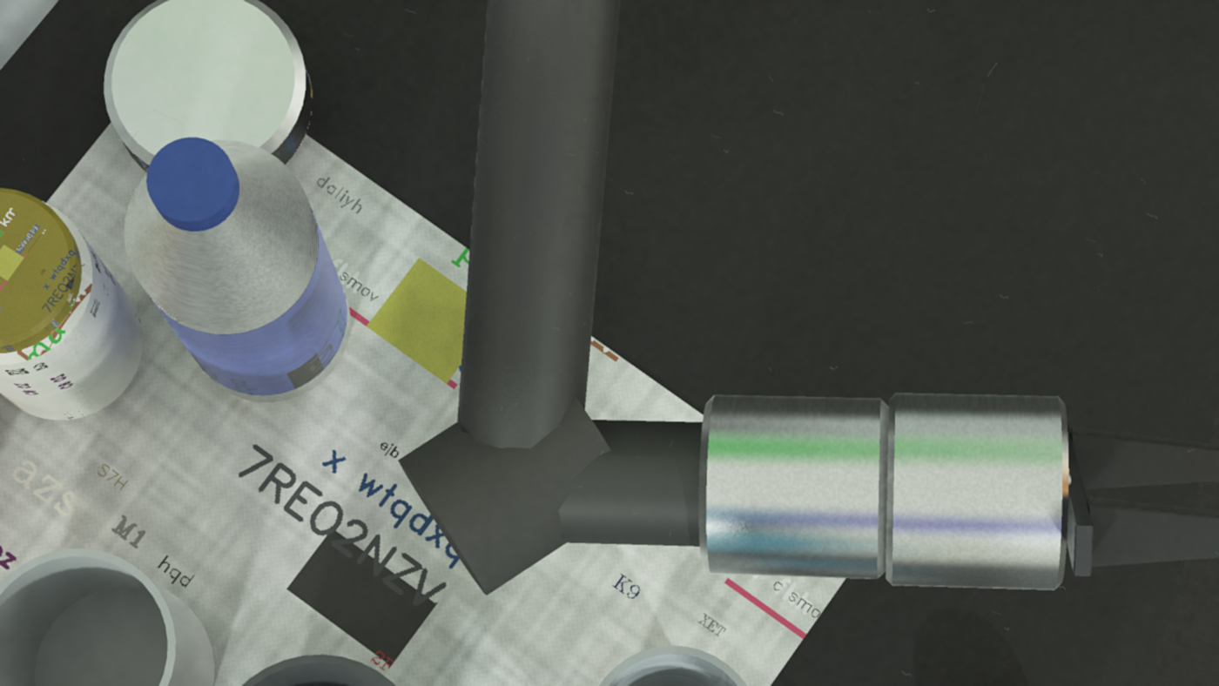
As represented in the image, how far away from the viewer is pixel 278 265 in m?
0.893

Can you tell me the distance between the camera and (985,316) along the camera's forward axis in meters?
1.060

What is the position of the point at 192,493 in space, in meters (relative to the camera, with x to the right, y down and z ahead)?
(-0.175, 0.063, 1.038)

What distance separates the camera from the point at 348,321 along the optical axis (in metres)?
1.048

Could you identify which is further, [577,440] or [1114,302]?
[1114,302]

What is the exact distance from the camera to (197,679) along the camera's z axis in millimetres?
980

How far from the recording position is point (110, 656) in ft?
3.343

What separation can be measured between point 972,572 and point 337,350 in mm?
301

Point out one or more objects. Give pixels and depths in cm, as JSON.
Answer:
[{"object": "bottle", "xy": [239, 267], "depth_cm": 88.1}]

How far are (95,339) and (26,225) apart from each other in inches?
2.49

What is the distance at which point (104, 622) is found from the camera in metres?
1.022

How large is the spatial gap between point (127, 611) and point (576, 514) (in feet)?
0.769

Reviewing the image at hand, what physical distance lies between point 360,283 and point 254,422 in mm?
75

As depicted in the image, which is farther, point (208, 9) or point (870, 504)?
point (208, 9)

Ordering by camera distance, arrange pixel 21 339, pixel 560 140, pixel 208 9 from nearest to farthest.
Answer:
pixel 560 140, pixel 21 339, pixel 208 9

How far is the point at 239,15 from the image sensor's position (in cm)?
104.8

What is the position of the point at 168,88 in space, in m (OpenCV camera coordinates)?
(-0.185, -0.107, 1.040)

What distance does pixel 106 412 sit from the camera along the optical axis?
3.430ft
